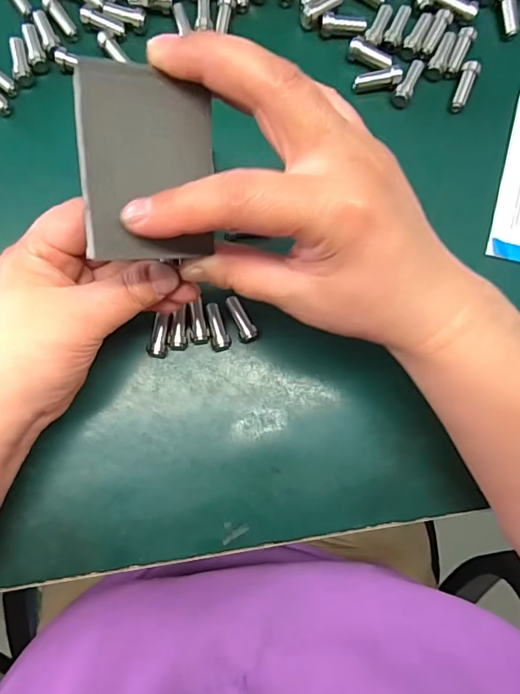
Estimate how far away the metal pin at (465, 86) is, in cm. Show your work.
Edges: (475, 60), (453, 112)
True span: about 3.4 cm
Span in the image = sqrt((475 - 453)^2 + (112 - 60)^2) = 56 px
Focal length: about 480 px
Distance = focal length * true span / span in the image = 480 * 3.4 / 56 = 29.1 cm
